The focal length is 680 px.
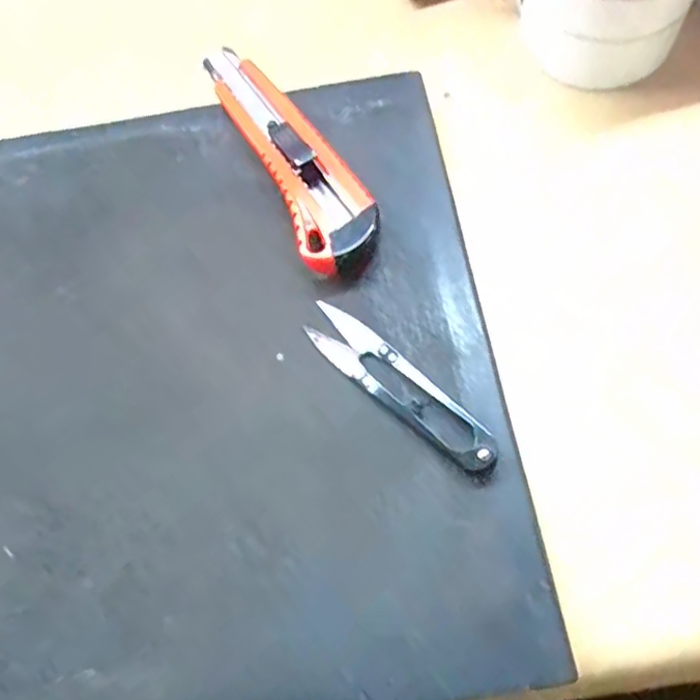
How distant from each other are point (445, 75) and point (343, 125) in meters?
0.085

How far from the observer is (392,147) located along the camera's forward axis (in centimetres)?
33.8

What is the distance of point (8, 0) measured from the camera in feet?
1.678

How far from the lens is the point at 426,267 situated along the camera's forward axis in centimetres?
30.6

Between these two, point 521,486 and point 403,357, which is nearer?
point 521,486

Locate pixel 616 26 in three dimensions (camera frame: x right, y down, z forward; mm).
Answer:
(130, -158, 333)

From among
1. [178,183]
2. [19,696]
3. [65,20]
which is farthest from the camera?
[65,20]

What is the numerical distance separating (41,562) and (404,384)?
16.1cm

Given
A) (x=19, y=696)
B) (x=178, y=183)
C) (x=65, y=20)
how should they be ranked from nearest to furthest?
(x=19, y=696) → (x=178, y=183) → (x=65, y=20)

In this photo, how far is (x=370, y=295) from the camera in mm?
303

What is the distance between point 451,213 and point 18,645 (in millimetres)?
255

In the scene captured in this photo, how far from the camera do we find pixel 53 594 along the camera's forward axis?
0.266 metres

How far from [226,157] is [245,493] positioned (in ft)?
0.589

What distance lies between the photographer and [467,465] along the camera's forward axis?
0.256m

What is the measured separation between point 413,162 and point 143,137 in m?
0.137

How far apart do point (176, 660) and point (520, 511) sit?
0.140 metres

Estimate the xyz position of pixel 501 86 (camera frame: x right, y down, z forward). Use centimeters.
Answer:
(8.6, -14.9, 38.5)

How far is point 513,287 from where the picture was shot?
0.364 meters

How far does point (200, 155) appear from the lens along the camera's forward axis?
0.351 m

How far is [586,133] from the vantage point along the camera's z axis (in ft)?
1.193

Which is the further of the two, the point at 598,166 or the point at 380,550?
the point at 598,166

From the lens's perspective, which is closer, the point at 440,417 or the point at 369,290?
the point at 440,417

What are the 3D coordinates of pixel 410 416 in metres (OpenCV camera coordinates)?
(0.024, 0.027, 0.275)
